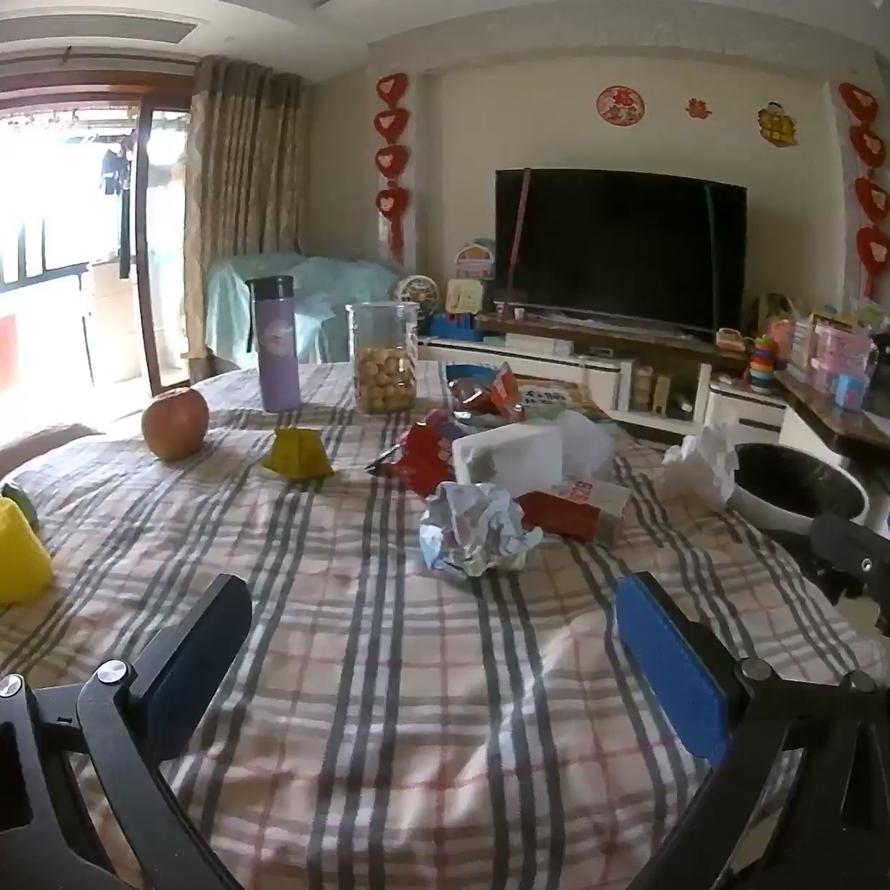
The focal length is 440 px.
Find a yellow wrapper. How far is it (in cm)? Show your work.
Position in the image: (296, 456)
Opposite edges: (297, 428), (297, 479)
Size in the image = 479 - 428 = 51 px
Actual size: about 4.9 cm
Depth = focal length * actual size / size in the image = 440 * 4.9 / 51 = 42.3 cm
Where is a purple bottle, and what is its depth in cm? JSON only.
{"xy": [272, 295], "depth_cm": 56.5}
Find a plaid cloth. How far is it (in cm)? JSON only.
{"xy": [399, 727], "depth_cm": 19.0}
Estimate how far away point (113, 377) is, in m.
2.815
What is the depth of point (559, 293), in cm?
191.4
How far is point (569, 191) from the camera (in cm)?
171.7
